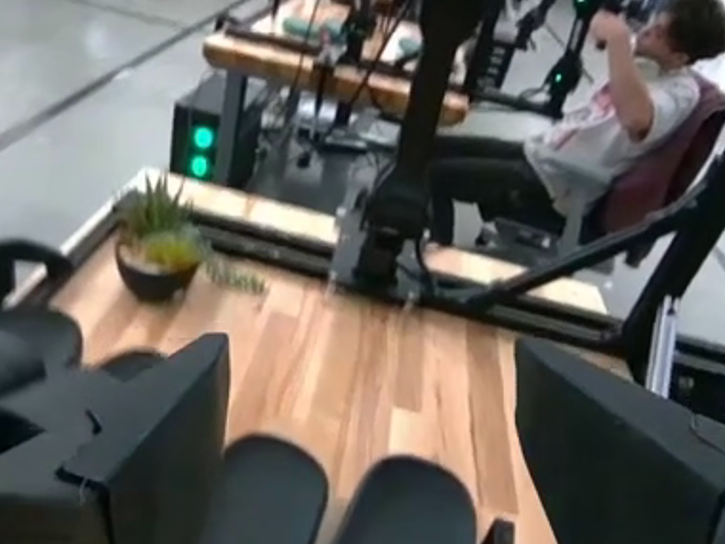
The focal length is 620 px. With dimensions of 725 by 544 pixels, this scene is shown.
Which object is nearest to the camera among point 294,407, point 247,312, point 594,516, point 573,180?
point 594,516

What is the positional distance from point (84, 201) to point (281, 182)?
83.3 cm

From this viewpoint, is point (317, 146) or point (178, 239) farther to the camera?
point (317, 146)

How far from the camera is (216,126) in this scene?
2.339 metres

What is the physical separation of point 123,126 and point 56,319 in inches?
118.65

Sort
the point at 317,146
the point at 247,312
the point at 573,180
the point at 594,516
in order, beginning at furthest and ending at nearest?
the point at 317,146, the point at 573,180, the point at 247,312, the point at 594,516

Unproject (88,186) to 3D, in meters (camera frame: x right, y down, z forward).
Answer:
(-1.186, -0.370, 2.587)

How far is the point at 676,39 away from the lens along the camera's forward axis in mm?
2034

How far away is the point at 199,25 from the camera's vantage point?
481.9cm

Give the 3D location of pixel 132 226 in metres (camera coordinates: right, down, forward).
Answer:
(-0.280, -0.055, 0.732)

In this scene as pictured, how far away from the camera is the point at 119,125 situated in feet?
10.313

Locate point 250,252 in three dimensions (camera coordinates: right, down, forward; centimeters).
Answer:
(-16.0, -2.7, 86.9)

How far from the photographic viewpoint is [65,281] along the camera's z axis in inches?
28.66

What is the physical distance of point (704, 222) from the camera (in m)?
0.763

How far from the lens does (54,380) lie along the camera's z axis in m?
0.357

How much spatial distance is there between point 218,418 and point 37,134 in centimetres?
324.0

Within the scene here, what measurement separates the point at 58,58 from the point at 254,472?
162.08 inches

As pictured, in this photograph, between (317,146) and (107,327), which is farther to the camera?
(317,146)

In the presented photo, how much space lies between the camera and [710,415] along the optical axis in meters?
0.902

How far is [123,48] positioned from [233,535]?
4.454 m

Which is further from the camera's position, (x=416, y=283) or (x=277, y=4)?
(x=277, y=4)

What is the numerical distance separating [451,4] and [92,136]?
8.967ft

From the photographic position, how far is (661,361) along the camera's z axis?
0.821 m
